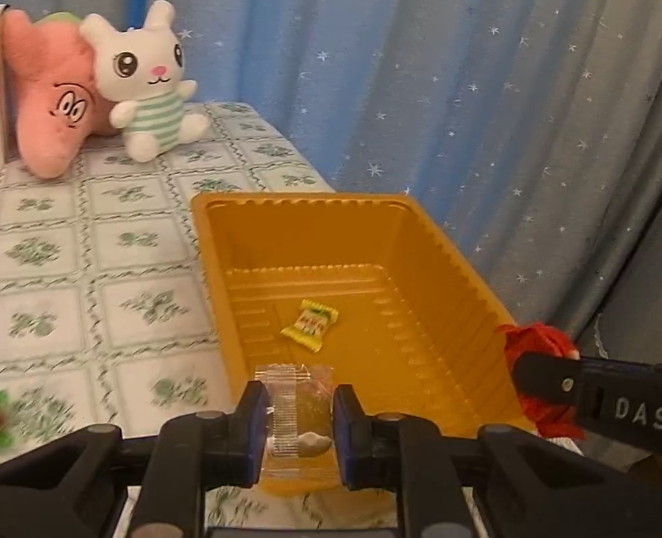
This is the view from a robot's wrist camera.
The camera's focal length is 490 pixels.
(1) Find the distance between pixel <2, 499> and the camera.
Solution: roughly 5.8 cm
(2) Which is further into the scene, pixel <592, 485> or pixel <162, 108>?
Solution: pixel <162, 108>
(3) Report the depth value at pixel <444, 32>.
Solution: roughly 79.6 cm
